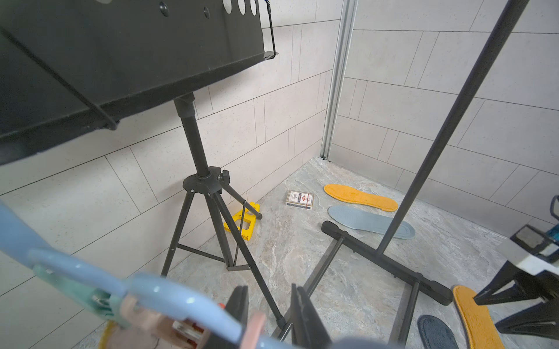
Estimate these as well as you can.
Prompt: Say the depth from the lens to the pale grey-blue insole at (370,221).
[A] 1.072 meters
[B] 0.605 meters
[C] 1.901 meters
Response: [B] 0.605 meters

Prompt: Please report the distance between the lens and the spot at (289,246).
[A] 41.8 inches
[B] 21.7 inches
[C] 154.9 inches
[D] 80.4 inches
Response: [B] 21.7 inches

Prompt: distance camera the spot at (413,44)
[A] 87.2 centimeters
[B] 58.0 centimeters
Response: [B] 58.0 centimeters

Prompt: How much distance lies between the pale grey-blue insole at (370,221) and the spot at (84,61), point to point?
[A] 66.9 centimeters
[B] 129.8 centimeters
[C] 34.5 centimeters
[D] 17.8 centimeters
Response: [A] 66.9 centimeters

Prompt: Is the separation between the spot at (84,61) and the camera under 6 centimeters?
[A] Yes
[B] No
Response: [B] No

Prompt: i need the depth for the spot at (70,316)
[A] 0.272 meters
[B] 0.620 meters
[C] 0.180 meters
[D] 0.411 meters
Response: [D] 0.411 meters

